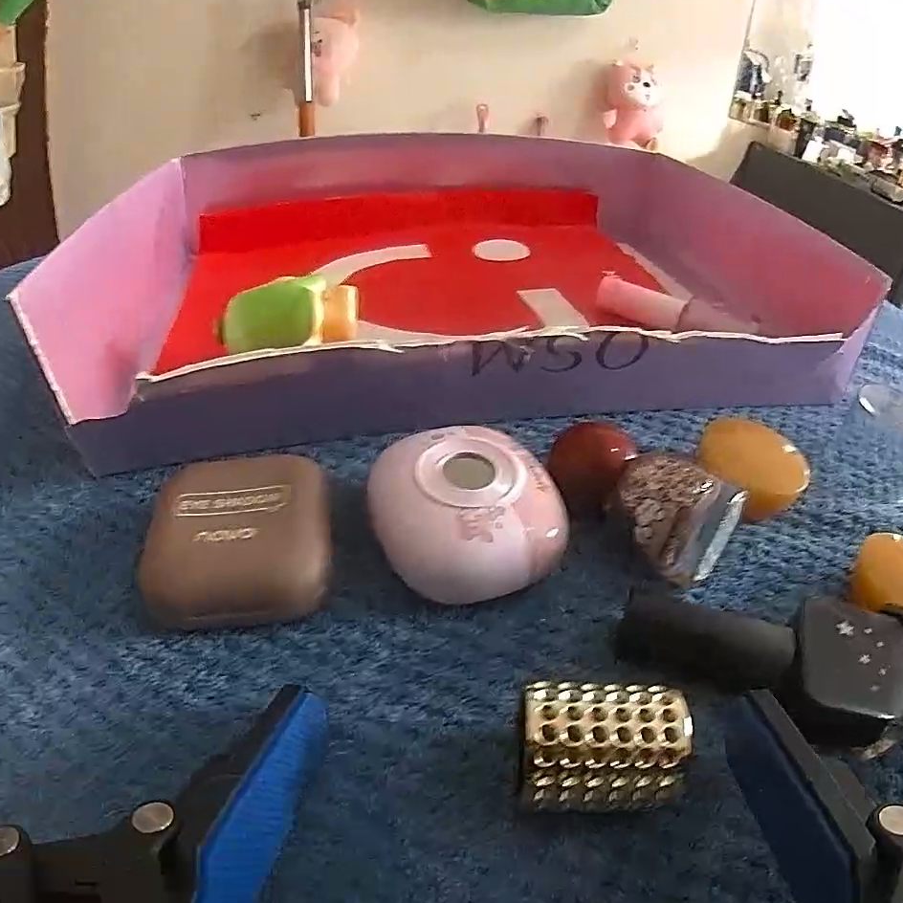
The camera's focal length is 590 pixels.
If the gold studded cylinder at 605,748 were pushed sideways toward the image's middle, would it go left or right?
left
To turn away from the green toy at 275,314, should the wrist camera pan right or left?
right
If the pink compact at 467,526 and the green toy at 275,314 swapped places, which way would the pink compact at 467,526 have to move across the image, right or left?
left
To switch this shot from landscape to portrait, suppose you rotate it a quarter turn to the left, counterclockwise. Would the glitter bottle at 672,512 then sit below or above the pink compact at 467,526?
above
